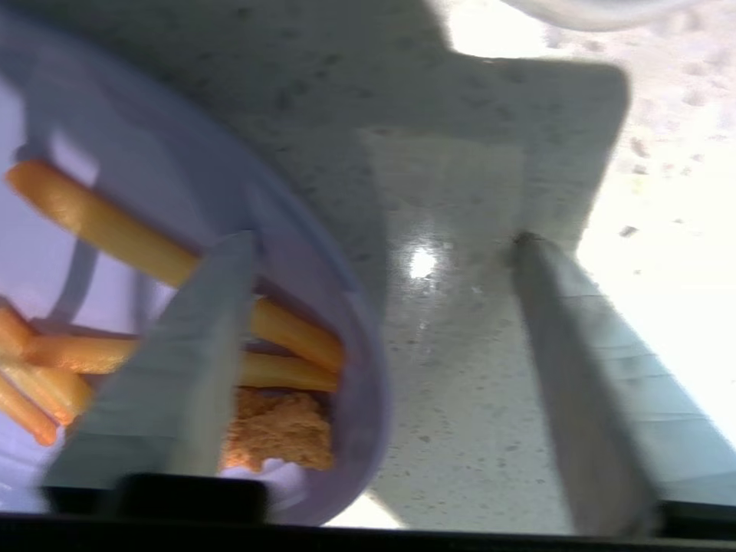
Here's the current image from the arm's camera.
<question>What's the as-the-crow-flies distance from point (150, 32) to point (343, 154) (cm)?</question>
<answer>5.0</answer>
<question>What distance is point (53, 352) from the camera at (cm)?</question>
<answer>15.8</answer>
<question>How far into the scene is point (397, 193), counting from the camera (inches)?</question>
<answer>4.9</answer>
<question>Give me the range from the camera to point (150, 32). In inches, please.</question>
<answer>4.1</answer>
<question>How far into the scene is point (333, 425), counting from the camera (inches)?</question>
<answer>6.2</answer>
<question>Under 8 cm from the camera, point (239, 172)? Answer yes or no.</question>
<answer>no</answer>
